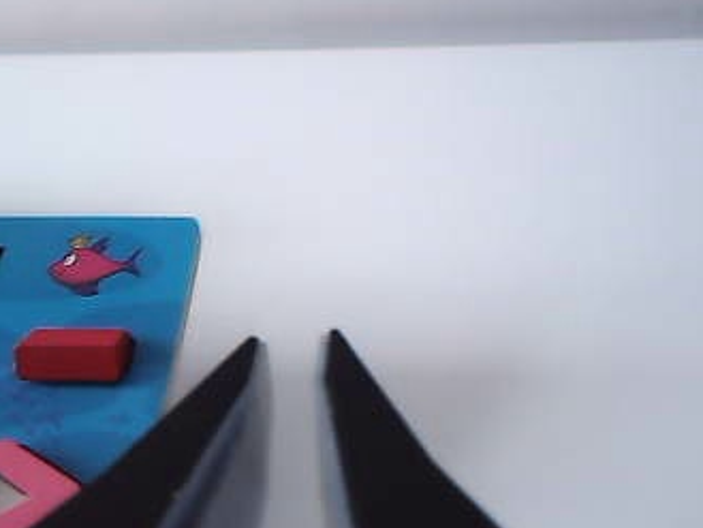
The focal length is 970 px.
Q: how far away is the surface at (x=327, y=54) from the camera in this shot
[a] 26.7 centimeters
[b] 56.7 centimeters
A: [b] 56.7 centimeters
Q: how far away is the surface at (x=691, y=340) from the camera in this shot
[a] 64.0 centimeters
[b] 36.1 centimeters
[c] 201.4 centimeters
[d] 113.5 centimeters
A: [b] 36.1 centimeters
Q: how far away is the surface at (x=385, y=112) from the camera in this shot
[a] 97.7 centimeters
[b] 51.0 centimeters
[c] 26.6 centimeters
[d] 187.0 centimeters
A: [b] 51.0 centimeters
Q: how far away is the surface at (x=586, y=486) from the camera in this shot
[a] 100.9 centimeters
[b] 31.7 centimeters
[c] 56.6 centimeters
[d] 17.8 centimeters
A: [b] 31.7 centimeters
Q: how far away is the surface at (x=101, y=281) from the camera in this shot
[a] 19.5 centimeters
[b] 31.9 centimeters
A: [b] 31.9 centimeters
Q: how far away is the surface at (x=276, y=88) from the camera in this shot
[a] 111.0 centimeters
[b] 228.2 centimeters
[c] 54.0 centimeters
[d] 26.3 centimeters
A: [c] 54.0 centimeters
